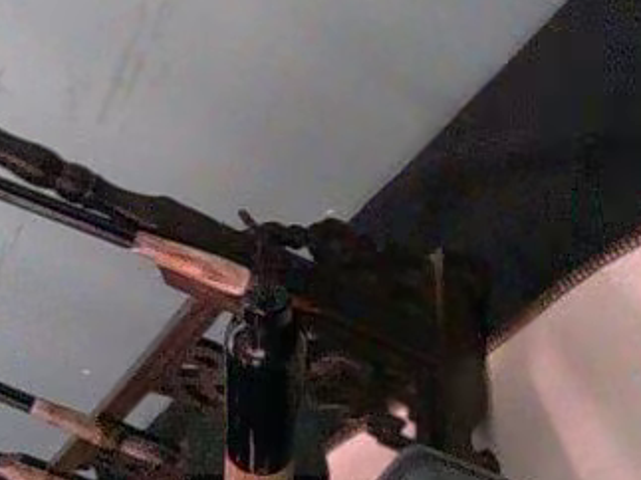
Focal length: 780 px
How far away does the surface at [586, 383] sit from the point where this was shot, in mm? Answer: 248 mm
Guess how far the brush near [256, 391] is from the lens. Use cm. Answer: 12.6 cm
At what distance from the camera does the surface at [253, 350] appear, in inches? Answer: 4.8 in
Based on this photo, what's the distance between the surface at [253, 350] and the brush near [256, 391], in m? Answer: 0.008 m
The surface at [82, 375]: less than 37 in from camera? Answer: yes
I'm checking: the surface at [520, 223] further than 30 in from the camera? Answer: no
